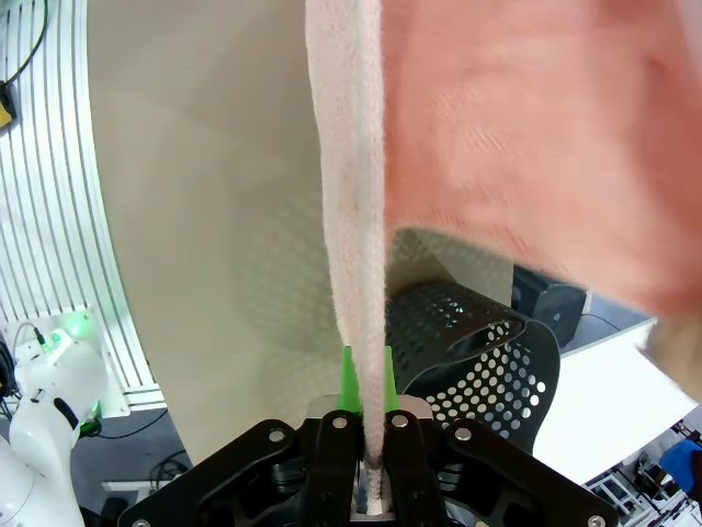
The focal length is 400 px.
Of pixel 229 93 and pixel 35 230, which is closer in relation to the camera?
pixel 229 93

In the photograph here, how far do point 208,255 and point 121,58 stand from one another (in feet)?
0.955

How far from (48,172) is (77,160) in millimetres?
64

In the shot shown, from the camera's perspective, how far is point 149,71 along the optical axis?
0.409 metres

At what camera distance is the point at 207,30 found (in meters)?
0.411

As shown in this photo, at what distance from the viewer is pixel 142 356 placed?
26.27 inches

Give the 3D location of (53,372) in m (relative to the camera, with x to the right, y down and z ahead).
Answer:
(-0.501, 0.171, 0.514)

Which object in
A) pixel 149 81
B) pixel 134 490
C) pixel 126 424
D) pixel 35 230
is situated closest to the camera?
pixel 149 81

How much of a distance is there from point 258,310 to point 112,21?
451mm

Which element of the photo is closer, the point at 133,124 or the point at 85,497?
the point at 133,124

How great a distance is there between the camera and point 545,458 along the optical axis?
0.876 metres

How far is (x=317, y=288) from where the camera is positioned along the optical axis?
557mm

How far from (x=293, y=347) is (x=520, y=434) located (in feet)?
1.178

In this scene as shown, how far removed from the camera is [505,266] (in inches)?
24.71

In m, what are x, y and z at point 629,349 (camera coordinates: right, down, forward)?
(0.700, 0.202, 0.823)

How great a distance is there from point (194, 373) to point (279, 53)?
18.37 inches

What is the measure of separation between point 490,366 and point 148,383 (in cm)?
63.2

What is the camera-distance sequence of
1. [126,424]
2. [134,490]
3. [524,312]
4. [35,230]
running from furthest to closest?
[134,490], [126,424], [524,312], [35,230]

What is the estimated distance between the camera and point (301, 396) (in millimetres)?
612

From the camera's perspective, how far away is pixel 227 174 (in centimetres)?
47.9

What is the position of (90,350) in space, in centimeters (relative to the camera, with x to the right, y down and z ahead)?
(-48.6, 14.9, 61.3)

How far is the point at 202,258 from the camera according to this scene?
50.4 centimetres

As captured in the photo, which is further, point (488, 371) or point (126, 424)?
point (126, 424)
